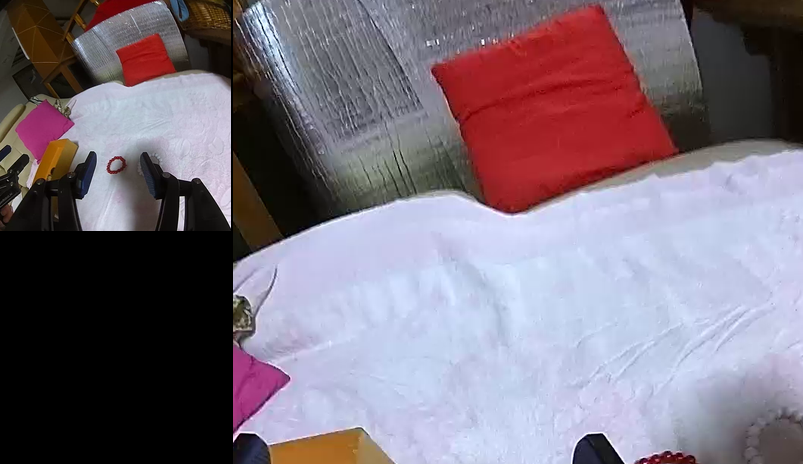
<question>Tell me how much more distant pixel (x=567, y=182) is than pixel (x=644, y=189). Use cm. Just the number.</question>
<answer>15.7</answer>
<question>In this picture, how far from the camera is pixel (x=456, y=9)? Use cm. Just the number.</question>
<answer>95.2</answer>
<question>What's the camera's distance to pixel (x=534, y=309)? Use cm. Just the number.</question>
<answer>52.5</answer>
